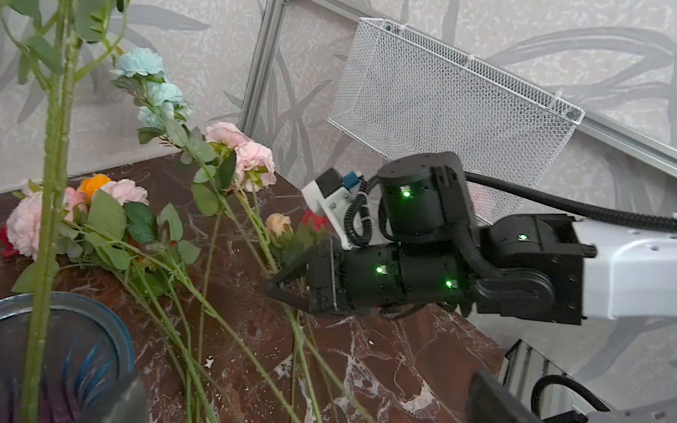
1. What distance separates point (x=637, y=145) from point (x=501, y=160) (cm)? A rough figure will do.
It's about 17 centimeters.
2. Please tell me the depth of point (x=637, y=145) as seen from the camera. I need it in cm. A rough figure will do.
Looks like 55 centimeters.
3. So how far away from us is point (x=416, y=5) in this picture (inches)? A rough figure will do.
Depth: 26 inches.
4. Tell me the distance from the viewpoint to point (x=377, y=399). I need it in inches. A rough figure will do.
Looks like 20 inches.
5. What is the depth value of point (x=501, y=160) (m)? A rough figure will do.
Point (x=501, y=160) sits about 0.62 meters away.
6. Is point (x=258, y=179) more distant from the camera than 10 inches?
yes
